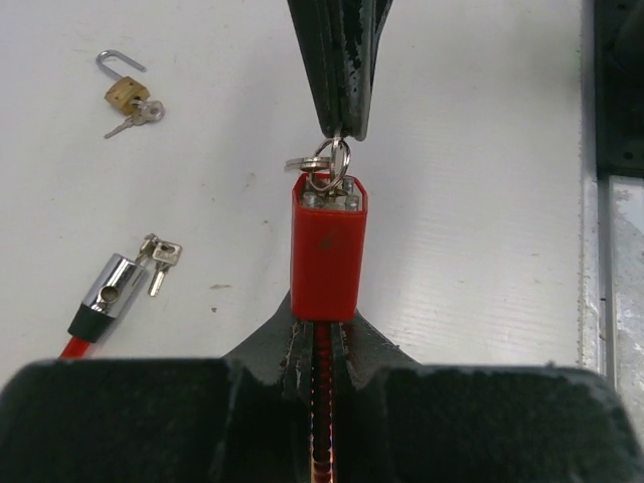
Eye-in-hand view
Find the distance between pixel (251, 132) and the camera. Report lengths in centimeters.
32.3 cm.
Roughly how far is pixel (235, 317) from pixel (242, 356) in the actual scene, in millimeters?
196 mm.
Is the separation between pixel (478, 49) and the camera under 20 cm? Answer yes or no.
No.
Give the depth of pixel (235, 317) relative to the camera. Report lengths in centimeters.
26.9 cm.
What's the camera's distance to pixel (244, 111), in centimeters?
33.2 cm.
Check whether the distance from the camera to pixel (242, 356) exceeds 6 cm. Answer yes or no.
Yes.
